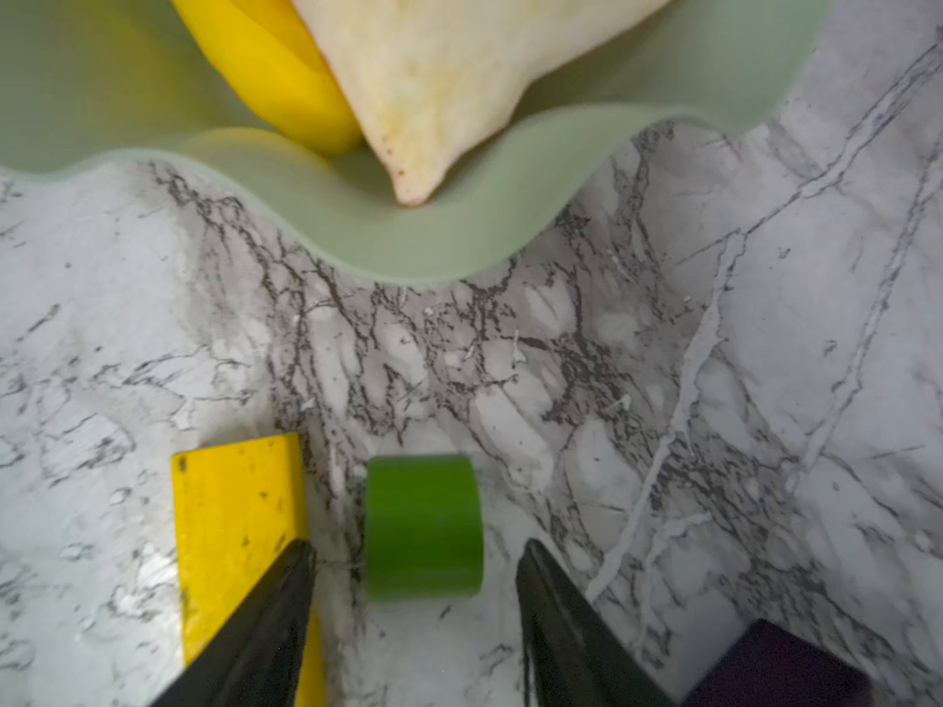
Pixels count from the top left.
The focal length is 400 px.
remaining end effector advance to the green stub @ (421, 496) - 1.4 centimeters
